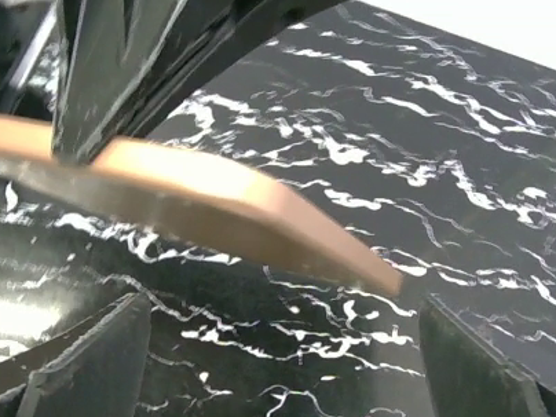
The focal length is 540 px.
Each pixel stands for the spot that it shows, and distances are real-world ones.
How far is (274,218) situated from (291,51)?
1.493 ft

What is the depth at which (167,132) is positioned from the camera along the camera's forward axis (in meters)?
0.483

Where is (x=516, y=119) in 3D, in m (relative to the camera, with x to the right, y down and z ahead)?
(0.279, -0.104, 0.629)

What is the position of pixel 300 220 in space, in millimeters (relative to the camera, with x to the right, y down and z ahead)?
(7, 4, 166)

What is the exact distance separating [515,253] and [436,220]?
0.287 feet

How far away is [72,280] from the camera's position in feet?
1.294

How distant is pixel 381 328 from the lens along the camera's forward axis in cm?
44.3

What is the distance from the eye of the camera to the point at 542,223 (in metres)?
0.555

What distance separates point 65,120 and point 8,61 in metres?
0.355

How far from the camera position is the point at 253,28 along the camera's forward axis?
162 millimetres

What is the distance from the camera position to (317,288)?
0.445 m

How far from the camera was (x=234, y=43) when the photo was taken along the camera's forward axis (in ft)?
0.538

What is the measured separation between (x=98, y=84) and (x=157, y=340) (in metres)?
0.268

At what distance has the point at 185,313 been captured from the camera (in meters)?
0.404

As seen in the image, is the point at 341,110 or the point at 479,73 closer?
the point at 341,110

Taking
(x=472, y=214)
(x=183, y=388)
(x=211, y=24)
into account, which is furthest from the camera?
(x=472, y=214)

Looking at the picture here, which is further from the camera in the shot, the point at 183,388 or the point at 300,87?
the point at 300,87

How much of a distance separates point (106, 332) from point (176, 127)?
0.393m

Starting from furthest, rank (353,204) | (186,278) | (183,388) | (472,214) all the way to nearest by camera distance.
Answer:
(472,214) → (353,204) → (186,278) → (183,388)

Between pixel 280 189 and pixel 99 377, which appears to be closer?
pixel 99 377

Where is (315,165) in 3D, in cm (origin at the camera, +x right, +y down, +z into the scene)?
(3.6, -4.0, 51.1)

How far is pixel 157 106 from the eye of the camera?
16.6cm

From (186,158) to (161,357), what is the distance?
0.869 ft
